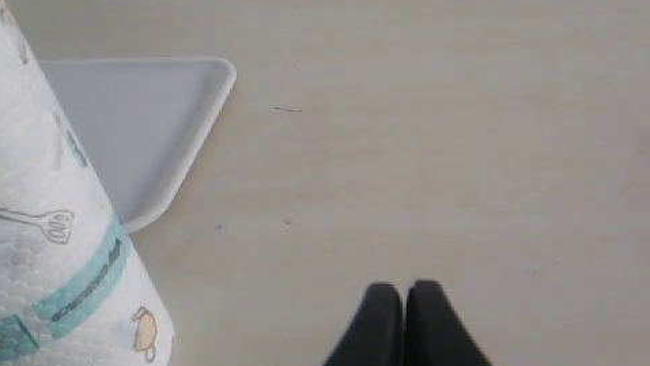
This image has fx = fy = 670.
Could you estimate how far the roll seen at (x=44, y=290) is from the fingertips of the gripper (mm)? Format: JSON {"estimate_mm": 178}
Could you estimate how far the tray seen at (x=154, y=124) is from the fingertips of the gripper (mm)? Format: JSON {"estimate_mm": 388}
